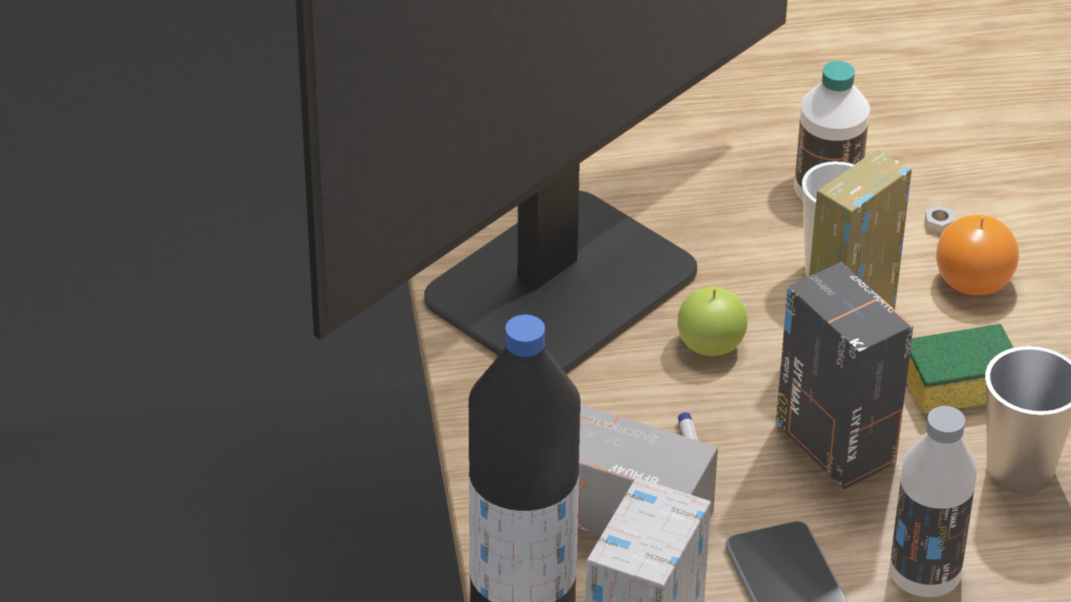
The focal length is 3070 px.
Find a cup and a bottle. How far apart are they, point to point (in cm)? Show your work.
Cup: at (1027, 417), depth ≈ 257.5 cm
Bottle: at (934, 507), depth ≈ 249.1 cm
Gap in the image plane ≈ 11.3 cm
Depth gap = 257.5 − 249.1 = 8.4 cm
Distance = √(gap in the image plane² + depth gap²) = √(11.3² + 8.4²) = 14.1 cm
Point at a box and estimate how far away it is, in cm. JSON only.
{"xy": [863, 222], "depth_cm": 269.3}
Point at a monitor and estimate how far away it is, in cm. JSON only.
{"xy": [490, 142], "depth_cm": 263.2}
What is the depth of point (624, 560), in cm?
237.5
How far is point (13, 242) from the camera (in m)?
3.971
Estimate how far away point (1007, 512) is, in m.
2.635
